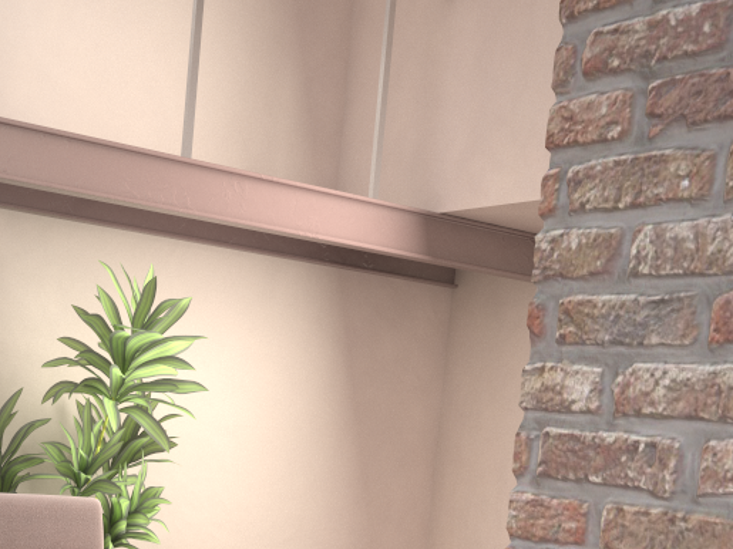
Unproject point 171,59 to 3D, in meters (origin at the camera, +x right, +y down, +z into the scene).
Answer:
(-0.85, -0.92, 5.94)

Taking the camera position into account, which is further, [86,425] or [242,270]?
[242,270]

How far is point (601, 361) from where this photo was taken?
4.94 ft

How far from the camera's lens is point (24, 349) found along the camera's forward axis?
17.6 ft

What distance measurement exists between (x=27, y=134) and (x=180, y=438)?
1632 millimetres

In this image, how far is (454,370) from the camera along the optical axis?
21.5ft

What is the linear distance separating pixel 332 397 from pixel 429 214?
1094mm

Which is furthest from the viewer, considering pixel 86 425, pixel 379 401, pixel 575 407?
pixel 379 401

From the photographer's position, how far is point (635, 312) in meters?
1.47

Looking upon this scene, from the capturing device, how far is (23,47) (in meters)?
5.56

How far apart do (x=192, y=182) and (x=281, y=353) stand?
4.12 feet

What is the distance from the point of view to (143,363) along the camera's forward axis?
4.95 metres

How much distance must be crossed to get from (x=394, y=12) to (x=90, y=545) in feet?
8.40

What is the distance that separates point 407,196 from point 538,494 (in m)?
4.39

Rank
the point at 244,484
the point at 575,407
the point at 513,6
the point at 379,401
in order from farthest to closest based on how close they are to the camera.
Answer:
the point at 379,401 > the point at 244,484 > the point at 513,6 > the point at 575,407

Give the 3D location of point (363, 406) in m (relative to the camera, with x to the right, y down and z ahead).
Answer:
(-0.01, 0.64, 6.32)

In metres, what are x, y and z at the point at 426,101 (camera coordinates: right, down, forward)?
(0.26, -0.73, 5.90)

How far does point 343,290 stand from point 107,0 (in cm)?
164

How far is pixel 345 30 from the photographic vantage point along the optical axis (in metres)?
6.47

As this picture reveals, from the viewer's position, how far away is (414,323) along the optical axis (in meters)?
6.52

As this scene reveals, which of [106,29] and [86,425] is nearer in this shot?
[86,425]

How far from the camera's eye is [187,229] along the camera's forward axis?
581 cm

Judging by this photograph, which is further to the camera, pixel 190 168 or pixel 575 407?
pixel 190 168
